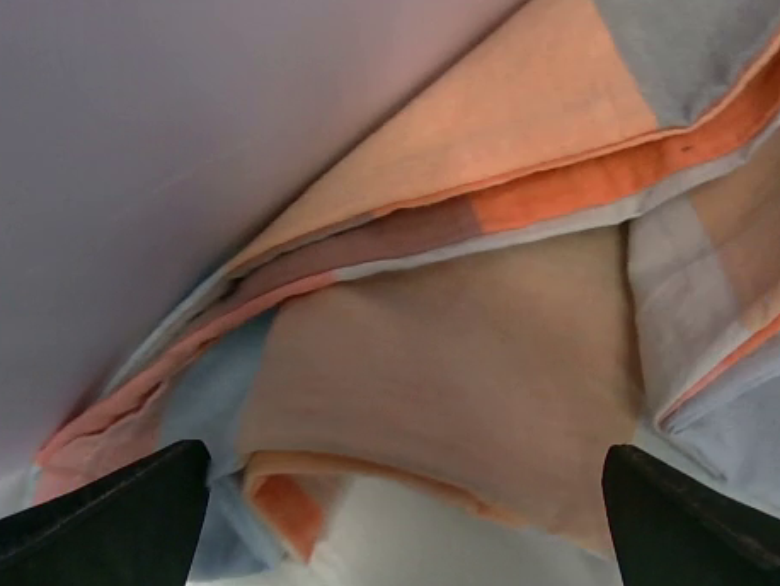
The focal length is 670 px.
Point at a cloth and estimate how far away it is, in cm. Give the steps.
Location: (636, 353)
Endpoints: (510, 19), (510, 522)
Apparent size = 522 - 19 = 503 px
Actual size: about 12.3 cm
Distance = focal length * actual size / apparent size = 670 * 12.3 / 503 = 16.4 cm
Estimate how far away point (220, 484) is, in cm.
15.6
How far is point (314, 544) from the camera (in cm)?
17.7
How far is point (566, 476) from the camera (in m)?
0.17
